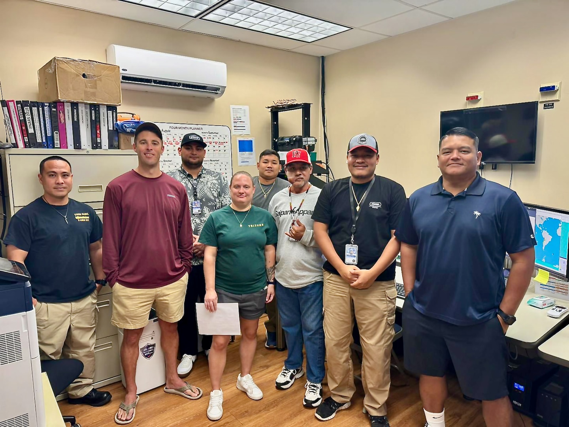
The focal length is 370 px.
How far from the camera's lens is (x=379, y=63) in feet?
14.2

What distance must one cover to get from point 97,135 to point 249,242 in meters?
1.31

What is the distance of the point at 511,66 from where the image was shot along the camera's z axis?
10.9 ft

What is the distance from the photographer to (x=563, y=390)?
6.70 ft

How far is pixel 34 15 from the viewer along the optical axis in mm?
3037

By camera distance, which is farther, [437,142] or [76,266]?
[437,142]

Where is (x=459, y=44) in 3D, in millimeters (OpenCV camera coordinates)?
(1721, -1663, 3629)

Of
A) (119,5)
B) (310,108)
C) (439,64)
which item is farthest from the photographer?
(310,108)

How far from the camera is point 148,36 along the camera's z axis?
11.8ft

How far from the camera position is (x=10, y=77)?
9.81 ft

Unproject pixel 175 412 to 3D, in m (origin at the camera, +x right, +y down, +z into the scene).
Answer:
(-0.68, 1.23, 2.29)

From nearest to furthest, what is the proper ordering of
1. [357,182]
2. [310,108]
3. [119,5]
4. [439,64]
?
[357,182] < [119,5] < [439,64] < [310,108]

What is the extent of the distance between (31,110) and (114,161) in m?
0.55

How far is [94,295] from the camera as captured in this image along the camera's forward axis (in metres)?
2.39

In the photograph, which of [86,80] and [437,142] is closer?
[86,80]

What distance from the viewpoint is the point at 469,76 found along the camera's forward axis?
3598 mm

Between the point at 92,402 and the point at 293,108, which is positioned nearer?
the point at 92,402

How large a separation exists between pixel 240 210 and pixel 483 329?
1.44 meters

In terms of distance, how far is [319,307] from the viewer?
234 centimetres

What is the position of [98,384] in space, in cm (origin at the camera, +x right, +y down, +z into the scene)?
(-129, 118, 256)

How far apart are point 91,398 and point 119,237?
3.61ft

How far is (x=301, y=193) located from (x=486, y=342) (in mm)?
1303

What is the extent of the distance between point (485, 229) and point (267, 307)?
2092 mm
